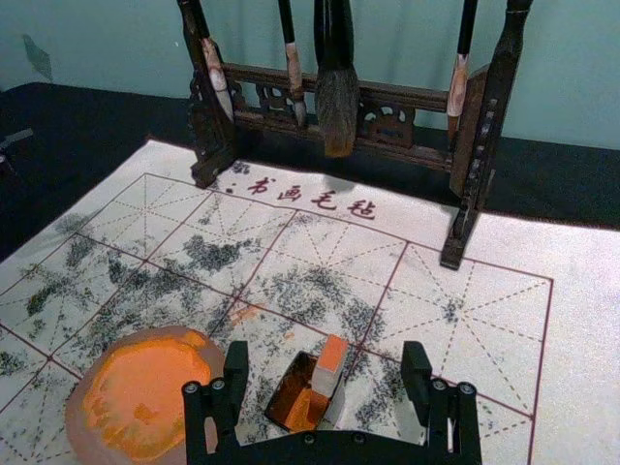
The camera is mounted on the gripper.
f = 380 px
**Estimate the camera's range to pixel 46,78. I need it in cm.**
67.2

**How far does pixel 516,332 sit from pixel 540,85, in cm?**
22.4

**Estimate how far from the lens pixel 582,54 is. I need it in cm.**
30.2

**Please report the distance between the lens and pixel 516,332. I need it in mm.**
236

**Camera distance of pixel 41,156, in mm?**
488

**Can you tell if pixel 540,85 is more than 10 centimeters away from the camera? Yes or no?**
yes

